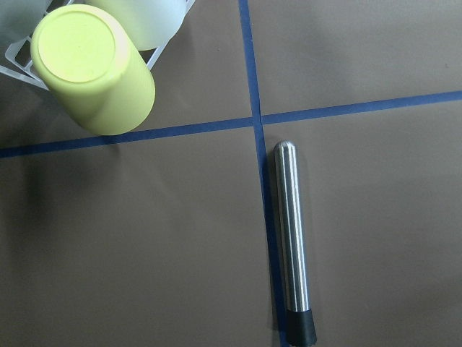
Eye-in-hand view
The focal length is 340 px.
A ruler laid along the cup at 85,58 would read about 9.6 cm.
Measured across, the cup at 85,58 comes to 5.8 cm.
